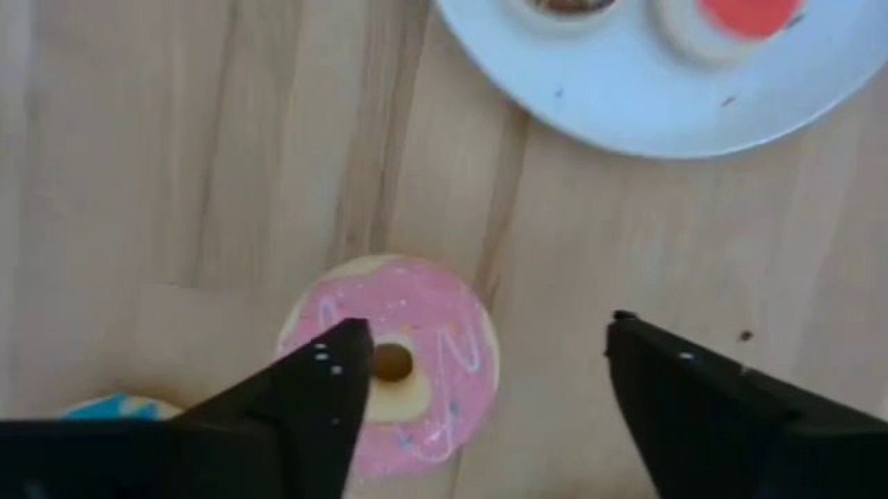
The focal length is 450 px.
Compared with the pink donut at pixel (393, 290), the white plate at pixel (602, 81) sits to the right in the photo.
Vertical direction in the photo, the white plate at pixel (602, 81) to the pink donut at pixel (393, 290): down.
